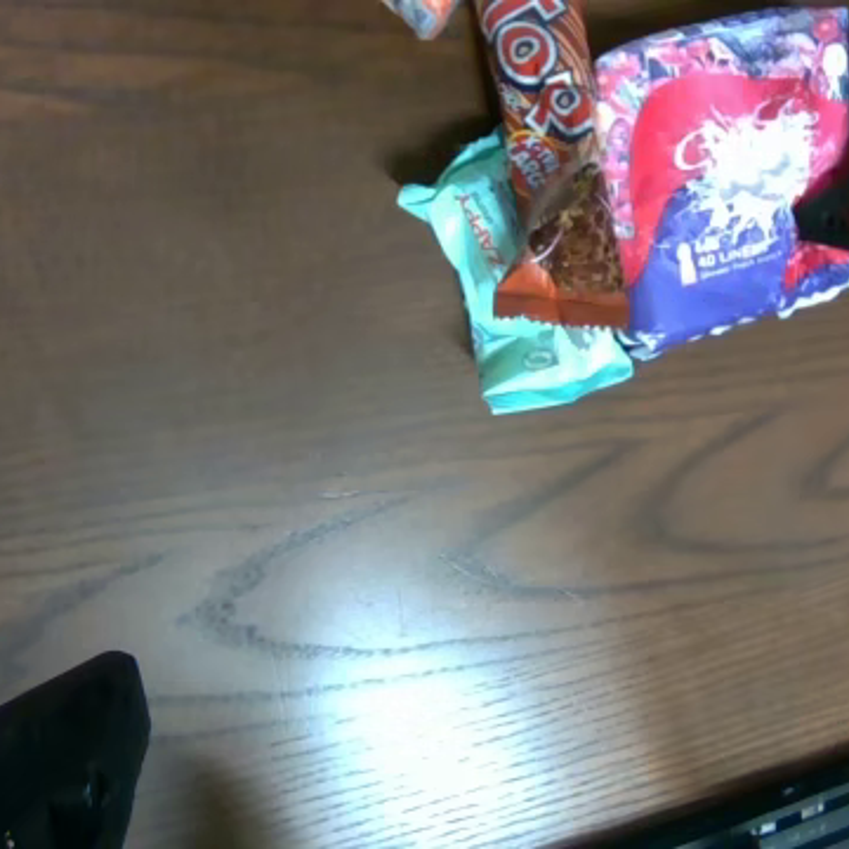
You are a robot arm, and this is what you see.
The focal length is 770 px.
Question: Still short of the bag near column 734, row 163 after the jaws advance 61 cm straight ahead? Answer yes or no.
Answer: no

Question: Which way, and how far, should the hand shift sideways to be centered on the bag near column 734, row 163? In cm, please. Roughly is fine.
Answer: right 9

Question: On the wrist camera, does the arm need to shift up or down to be pointed dead at the bag near column 734, row 163?
Answer: up

